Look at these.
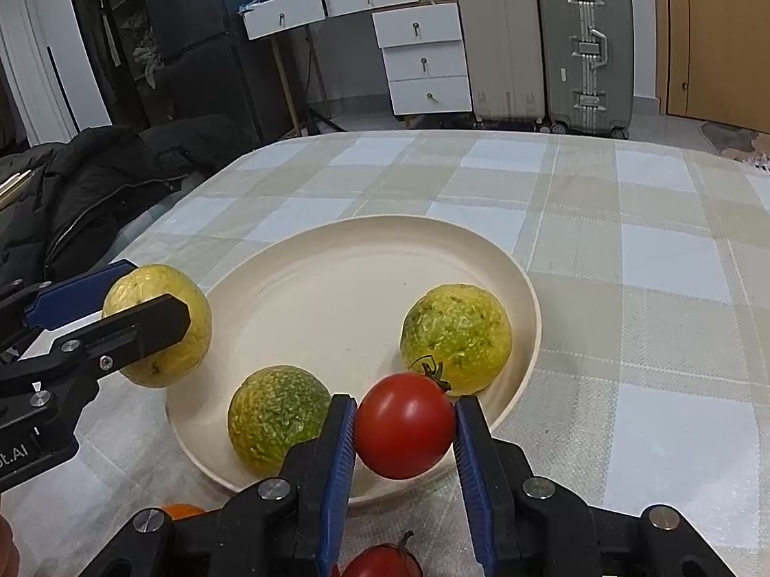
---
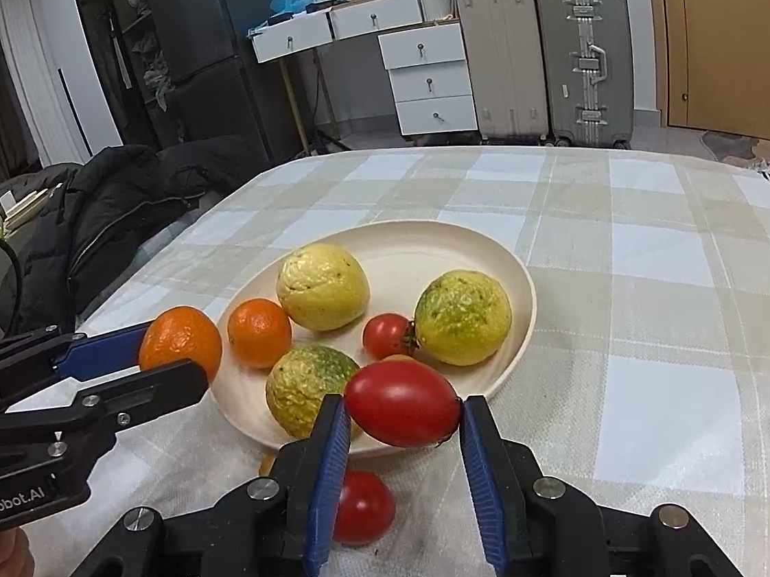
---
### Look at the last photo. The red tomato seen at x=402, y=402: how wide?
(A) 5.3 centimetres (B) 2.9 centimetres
B

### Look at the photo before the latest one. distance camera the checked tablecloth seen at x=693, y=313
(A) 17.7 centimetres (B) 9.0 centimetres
A

